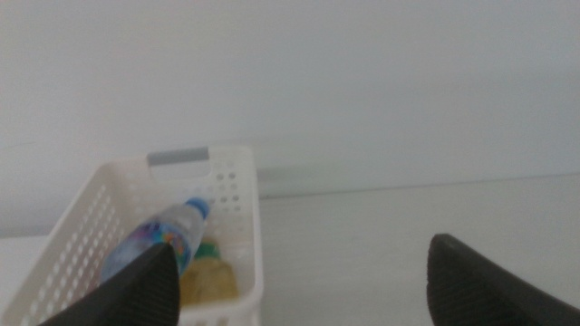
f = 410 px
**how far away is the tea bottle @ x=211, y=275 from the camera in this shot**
43.4 centimeters.

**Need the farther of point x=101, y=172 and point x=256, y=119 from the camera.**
Point x=256, y=119.

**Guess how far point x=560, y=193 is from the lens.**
60.4 centimeters.

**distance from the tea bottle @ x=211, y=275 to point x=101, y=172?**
17.7 centimeters.

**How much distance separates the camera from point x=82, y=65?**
54.0 centimeters.

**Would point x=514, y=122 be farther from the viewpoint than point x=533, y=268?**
Yep.

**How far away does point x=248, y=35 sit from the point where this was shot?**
52.9 centimeters.

